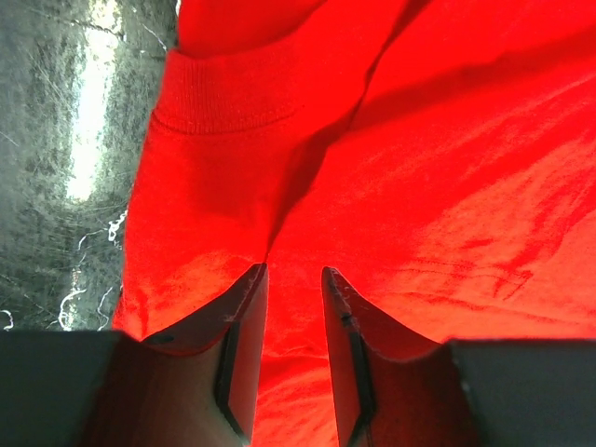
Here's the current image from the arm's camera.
Relative to the jaws, the side-to-side position of the red cloth at <404, 144> is 0.04 metres right.
Counting only the direction the gripper points, the red cloth at <404, 144> is ahead of the jaw tips by 0.04 metres.
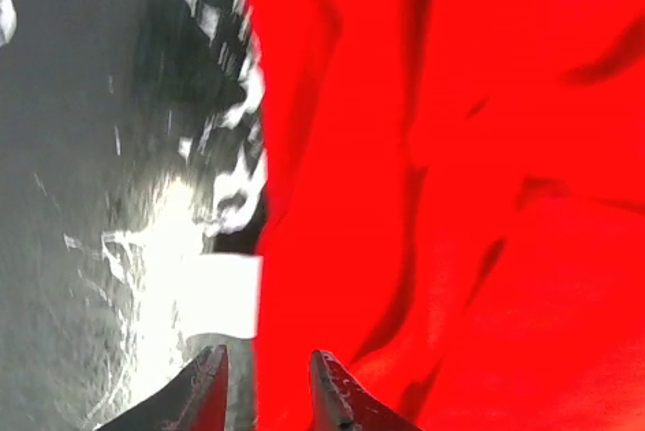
Relative to the jaws, the side-to-side position of the red cloth at <487, 234> is 0.07 metres right.
Counting only the direction the gripper points, the red cloth at <487, 234> is ahead of the jaw tips by 0.04 metres.
